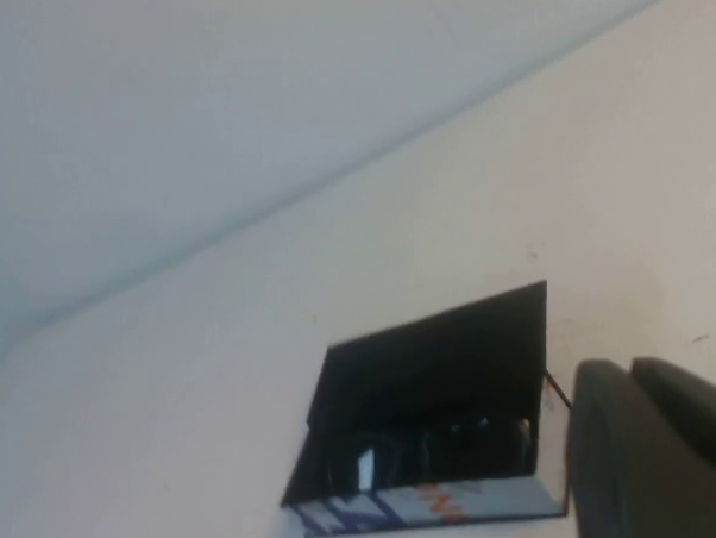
How far away does the case at [434, 363] sit from the point where this was shot? Reply in plain English.
Looking through the camera, the case at [434, 363] is about 42.9 cm away.
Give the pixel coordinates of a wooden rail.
I can't spot any wooden rail.
